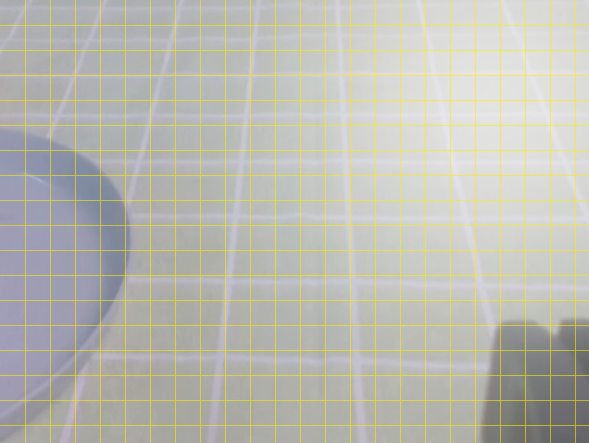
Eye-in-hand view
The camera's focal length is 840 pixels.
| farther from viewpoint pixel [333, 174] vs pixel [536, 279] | pixel [333, 174] |
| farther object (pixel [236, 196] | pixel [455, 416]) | pixel [236, 196] |
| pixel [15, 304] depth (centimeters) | 33.0 |
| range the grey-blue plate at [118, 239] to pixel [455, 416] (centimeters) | 15.2 |
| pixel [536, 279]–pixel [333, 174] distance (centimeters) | 10.7 |
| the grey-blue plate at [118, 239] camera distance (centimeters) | 35.1 |
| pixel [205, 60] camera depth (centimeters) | 49.7 |
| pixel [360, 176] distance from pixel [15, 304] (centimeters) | 17.0 |
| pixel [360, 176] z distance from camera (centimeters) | 40.7 |
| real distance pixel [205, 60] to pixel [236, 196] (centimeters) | 13.6 |
